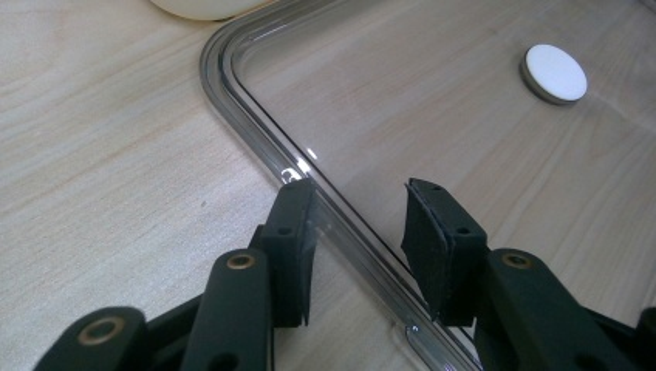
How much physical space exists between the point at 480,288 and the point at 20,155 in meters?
0.134

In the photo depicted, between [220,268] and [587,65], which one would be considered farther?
[587,65]

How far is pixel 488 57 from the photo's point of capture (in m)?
0.175

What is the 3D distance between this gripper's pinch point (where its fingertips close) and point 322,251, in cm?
1.9

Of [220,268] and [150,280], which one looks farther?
[150,280]

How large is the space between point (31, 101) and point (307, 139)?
0.303 feet

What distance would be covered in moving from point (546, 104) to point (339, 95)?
111mm

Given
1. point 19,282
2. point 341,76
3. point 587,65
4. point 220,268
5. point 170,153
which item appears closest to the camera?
point 220,268

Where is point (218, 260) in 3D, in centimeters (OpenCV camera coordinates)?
(-2.2, 1.5, 6.8)

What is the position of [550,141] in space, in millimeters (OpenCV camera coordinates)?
(107, -21, 160)

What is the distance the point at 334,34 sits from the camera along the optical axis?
0.507 ft

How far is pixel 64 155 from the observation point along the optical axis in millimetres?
106

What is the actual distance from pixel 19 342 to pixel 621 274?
207 millimetres

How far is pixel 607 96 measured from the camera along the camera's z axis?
0.609 feet

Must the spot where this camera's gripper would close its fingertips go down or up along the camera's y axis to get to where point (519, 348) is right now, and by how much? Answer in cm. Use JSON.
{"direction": "down", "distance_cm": 1.8}

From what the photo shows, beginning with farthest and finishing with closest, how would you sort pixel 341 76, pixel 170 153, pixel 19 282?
pixel 341 76, pixel 170 153, pixel 19 282

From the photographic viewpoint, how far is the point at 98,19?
128mm

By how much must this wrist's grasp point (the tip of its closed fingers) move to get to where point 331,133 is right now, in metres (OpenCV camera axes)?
(-0.008, -0.028, 0.019)

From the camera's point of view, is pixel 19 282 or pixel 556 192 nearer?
pixel 19 282

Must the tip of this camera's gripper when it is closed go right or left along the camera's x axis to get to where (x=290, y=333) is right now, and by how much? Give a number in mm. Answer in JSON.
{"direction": "left", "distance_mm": 21}

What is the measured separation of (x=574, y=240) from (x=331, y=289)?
10.8 centimetres

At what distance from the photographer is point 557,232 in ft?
0.457

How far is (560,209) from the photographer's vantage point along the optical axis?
0.145 metres

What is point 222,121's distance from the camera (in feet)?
0.405

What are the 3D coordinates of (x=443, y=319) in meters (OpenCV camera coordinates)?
(0.026, 0.030, 0.075)

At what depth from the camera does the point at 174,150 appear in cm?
11.5

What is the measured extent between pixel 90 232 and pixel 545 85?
0.201 m
